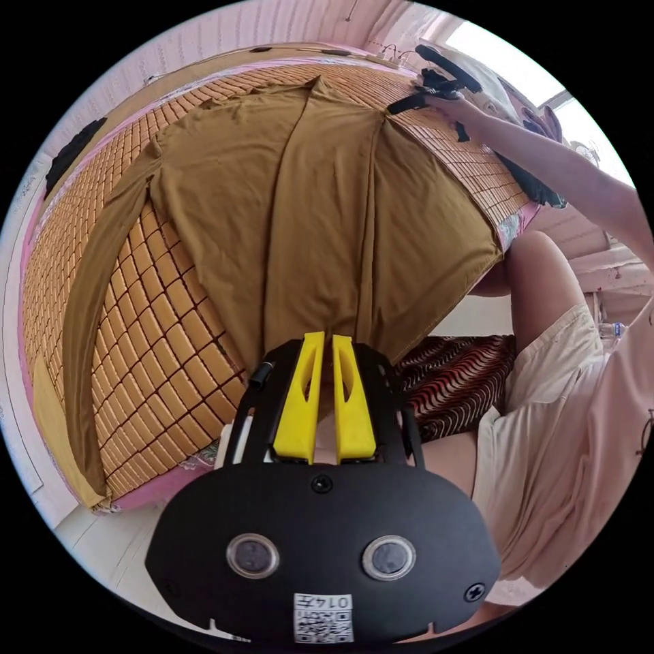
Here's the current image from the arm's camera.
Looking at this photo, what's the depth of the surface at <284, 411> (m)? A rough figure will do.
0.07 meters
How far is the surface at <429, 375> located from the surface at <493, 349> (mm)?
169 millimeters
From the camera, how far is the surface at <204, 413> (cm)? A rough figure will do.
17 centimeters
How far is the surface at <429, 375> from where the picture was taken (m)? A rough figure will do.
0.40 meters
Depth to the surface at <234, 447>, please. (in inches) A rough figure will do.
2 inches
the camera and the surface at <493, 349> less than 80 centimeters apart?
yes
